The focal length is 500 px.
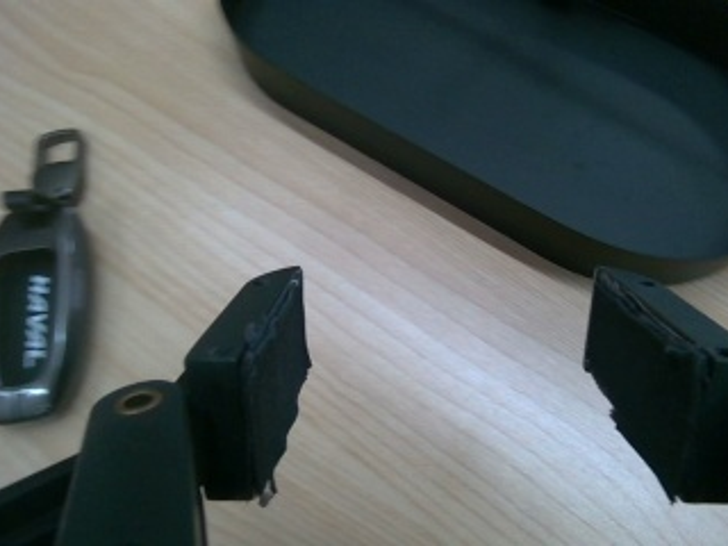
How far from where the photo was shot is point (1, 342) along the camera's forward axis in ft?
0.637

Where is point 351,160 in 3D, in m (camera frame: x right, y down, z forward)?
(-0.005, -0.053, 0.235)

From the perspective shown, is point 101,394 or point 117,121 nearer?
point 101,394

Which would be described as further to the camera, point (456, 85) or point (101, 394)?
point (456, 85)

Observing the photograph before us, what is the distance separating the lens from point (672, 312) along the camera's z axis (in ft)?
0.244

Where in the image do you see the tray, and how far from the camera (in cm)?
(560, 233), 18.7 cm

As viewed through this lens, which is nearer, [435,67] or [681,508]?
[681,508]

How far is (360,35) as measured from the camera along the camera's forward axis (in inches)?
10.52

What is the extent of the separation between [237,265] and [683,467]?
18.4 centimetres

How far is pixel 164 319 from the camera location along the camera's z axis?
210 millimetres

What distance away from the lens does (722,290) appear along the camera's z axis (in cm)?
19.7

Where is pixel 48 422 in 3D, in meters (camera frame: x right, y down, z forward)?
(-0.120, 0.057, 0.198)

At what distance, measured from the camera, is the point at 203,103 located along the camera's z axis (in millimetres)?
255

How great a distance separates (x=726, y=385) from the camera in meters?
0.062

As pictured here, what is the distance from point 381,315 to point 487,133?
0.347ft

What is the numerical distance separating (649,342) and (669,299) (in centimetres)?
1.2

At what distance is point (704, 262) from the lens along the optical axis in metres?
0.182

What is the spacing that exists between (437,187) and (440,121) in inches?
1.69

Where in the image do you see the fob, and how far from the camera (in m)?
(30, 312), 0.198 m
